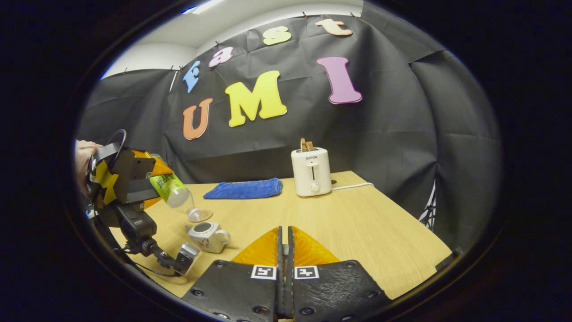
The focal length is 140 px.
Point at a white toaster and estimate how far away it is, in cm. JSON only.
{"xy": [310, 161], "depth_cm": 44.9}
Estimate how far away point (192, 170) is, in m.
0.885
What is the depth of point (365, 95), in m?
0.508
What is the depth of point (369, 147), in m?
0.591
